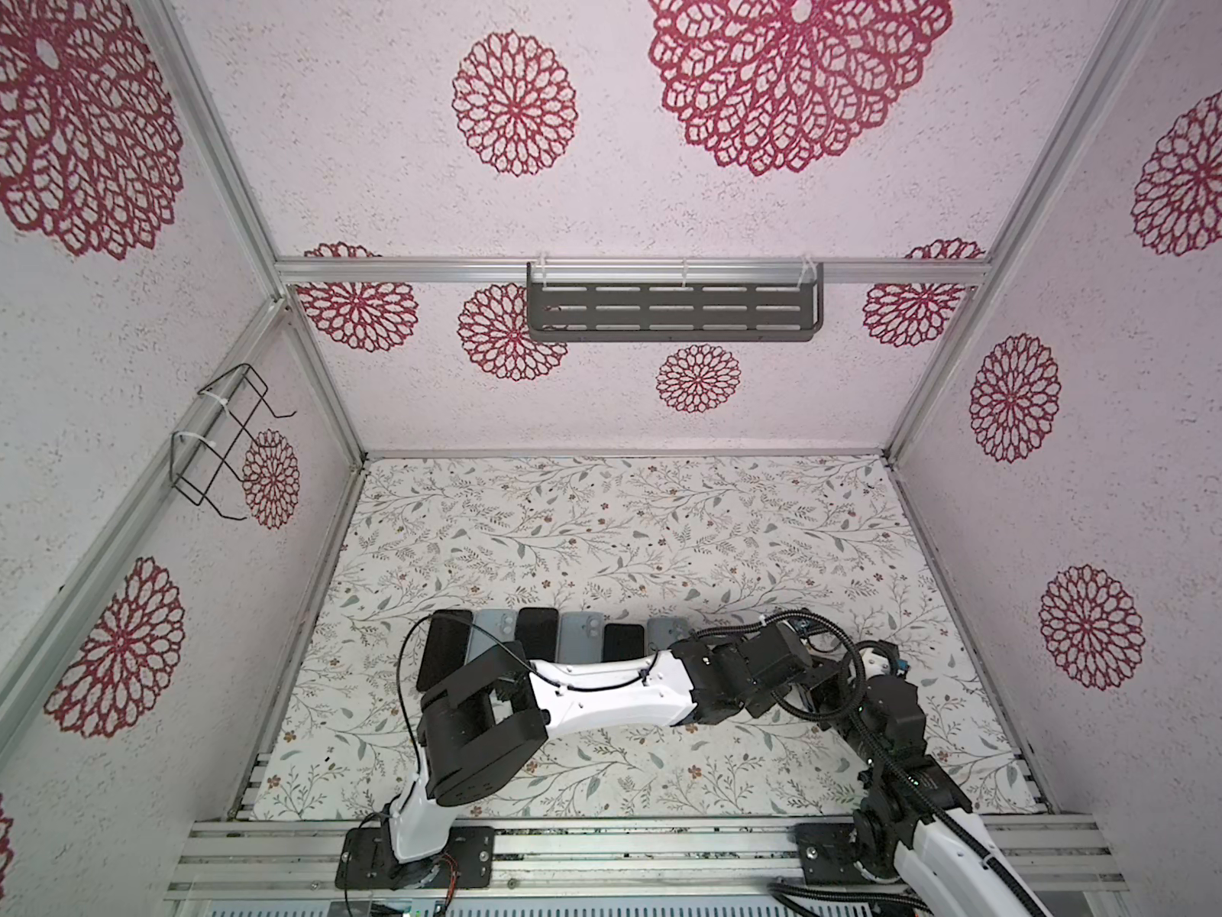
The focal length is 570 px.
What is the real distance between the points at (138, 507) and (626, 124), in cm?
79.3
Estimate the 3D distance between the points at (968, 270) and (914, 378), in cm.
24.1
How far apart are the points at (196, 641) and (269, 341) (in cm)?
46.9
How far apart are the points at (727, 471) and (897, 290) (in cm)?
44.8
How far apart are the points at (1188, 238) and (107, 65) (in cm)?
124.9
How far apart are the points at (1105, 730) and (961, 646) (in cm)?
21.1
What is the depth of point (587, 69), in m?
0.746
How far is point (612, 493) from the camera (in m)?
1.176
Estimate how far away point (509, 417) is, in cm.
120.8
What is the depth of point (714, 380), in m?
1.153
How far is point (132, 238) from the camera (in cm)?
67.5
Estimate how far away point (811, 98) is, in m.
0.774
